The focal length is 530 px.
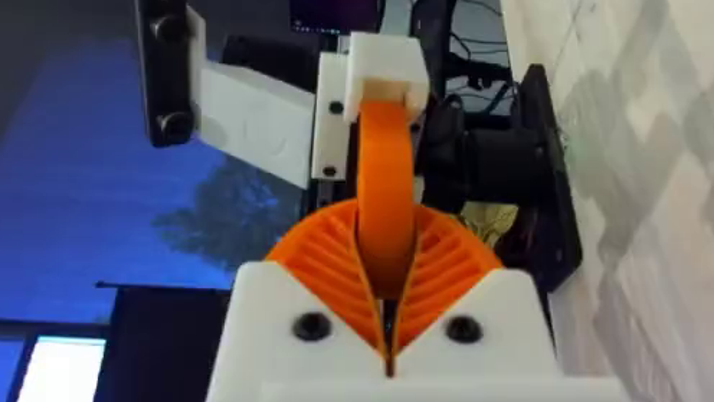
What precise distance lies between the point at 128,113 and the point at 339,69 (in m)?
2.56

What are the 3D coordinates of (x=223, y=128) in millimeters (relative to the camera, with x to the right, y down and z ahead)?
(-85, -46, 338)

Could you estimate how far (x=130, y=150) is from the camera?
2474mm

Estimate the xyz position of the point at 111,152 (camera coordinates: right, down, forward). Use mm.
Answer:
(-1132, -228, 2465)

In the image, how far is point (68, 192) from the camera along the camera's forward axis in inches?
93.29

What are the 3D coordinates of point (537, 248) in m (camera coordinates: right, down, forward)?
(0.151, 0.040, 0.438)

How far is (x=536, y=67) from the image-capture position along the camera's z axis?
0.47 metres

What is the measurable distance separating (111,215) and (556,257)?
2289 millimetres

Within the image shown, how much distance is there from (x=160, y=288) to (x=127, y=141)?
0.96 m

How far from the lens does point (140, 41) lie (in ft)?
1.04

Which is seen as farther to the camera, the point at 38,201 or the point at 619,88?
the point at 38,201

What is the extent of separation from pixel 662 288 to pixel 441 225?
0.18 m

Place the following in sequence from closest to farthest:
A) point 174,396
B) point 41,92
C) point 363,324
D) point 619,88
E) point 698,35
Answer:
point 363,324 < point 698,35 < point 619,88 < point 174,396 < point 41,92

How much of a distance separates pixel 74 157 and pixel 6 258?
0.51 meters

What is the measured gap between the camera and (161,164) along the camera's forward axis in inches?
96.63

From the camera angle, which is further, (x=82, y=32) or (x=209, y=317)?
(x=82, y=32)

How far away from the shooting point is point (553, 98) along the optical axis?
44.8cm

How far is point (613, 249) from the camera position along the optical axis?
33.6cm

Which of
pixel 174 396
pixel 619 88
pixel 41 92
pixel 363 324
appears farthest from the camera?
pixel 41 92

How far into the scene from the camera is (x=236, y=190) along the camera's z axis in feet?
7.91

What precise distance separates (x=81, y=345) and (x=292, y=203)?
3.285 ft

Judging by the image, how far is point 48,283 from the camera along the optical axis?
7.218ft

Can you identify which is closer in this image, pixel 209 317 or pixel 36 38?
pixel 209 317
